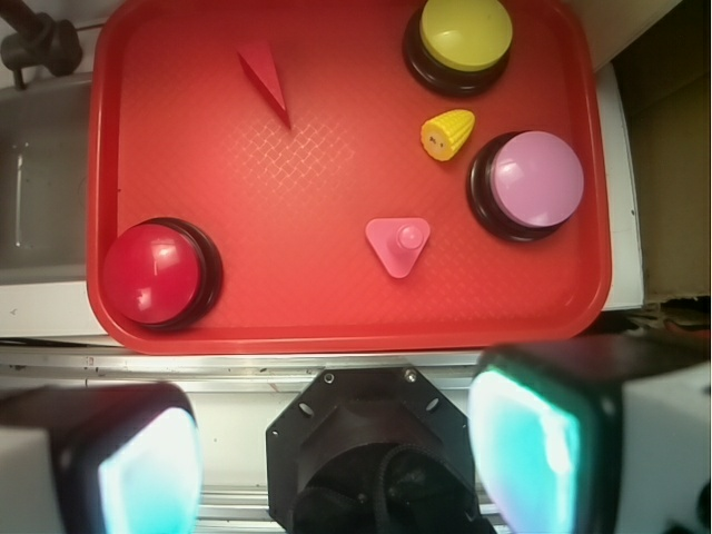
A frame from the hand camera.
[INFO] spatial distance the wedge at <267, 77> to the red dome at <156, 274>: 0.181 metres
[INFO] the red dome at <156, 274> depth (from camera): 0.269 metres
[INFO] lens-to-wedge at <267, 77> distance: 0.296 metres
